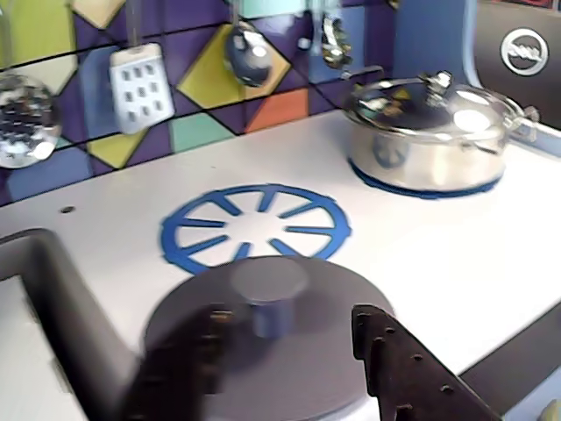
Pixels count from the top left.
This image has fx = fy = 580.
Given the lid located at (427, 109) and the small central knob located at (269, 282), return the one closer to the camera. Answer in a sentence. Between the lid located at (427, 109) and the small central knob located at (269, 282), the one that comes first in depth is the small central knob.
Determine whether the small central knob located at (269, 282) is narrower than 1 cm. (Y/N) N
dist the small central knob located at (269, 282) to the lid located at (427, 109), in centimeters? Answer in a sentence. The lid located at (427, 109) lies at a distance from the small central knob located at (269, 282) of about 17.3 cm.
